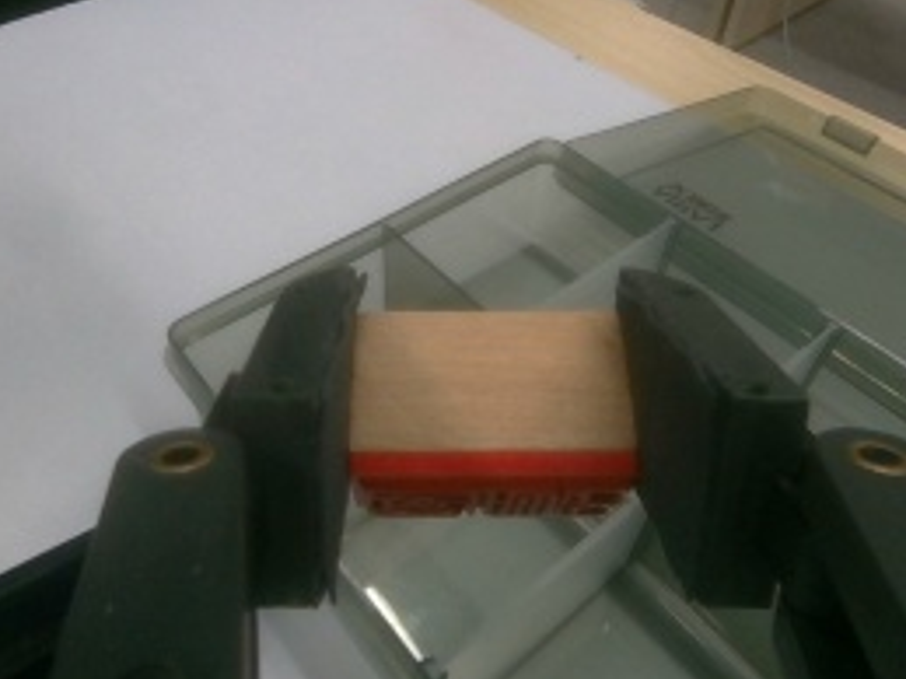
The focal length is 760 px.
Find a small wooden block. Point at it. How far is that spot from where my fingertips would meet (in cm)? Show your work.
Where the fingertips would meet: pixel (479, 336), depth ≈ 11.2 cm
Small wooden block: pixel (494, 428), depth ≈ 8.8 cm
Ahead = object depth - fingertip depth = 8.8 - 11.2 = -2.4 cm
Right of the fingertips ≈ 0.0 cm
Down from the fingertips ≈ 0.9 cm
Distance = √(ahead² + right² + down²) = √((-2.4)² + 0.0² + 0.9²) = 2.6 cm
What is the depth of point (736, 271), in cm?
19.8
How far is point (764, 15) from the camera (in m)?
1.69
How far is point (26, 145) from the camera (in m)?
0.30
